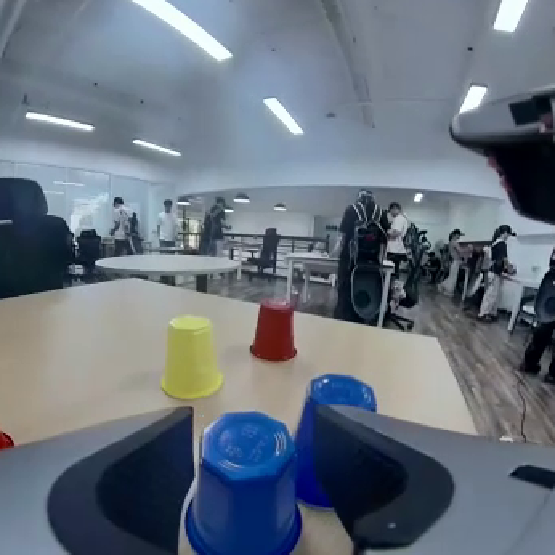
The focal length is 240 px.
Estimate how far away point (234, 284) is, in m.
4.768
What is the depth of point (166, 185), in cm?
561.6
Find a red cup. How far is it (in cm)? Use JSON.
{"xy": [273, 331], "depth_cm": 34.1}
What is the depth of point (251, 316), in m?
0.538
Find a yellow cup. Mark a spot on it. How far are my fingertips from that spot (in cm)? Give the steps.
Where the fingertips would meet: at (279, 399), depth: about 11.0 cm
Yellow cup: at (191, 360), depth: about 24.9 cm
Ahead = object depth - fingertip depth = 24.9 - 11.0 = 13.9 cm
Right of the fingertips: about -8.4 cm
Down from the fingertips: about 2.4 cm
Straight-line distance = sqrt(ahead^2 + right^2 + down^2) = sqrt(13.9^2 + (-8.4)^2 + 2.4^2) = 16.4 cm
